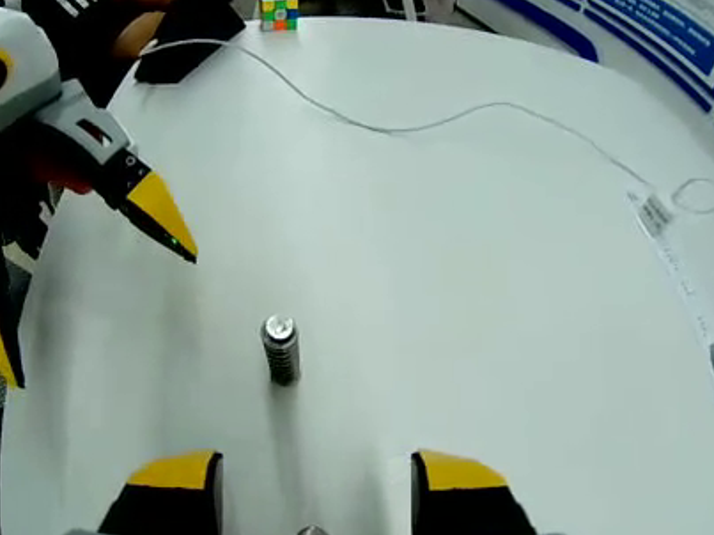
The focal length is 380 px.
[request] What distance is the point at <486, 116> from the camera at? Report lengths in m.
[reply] 0.384
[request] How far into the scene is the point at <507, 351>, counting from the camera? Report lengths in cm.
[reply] 21.7
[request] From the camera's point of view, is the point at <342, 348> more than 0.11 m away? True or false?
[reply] true
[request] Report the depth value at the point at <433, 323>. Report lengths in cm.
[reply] 22.3
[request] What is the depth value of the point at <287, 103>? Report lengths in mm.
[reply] 354
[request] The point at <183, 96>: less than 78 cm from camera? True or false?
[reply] true
